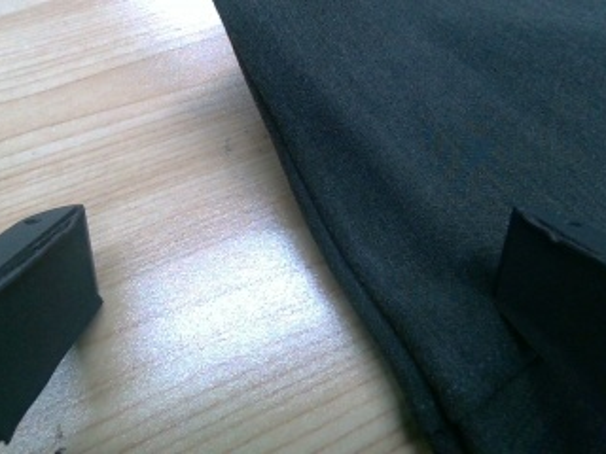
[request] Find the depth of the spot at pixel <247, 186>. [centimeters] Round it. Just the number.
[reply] 11
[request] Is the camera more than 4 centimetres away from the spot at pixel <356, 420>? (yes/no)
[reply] Yes.
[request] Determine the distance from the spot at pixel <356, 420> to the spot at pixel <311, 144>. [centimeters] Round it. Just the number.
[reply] 6
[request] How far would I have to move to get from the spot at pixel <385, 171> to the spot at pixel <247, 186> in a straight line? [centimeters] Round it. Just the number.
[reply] 4
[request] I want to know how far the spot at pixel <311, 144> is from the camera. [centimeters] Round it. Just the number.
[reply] 10
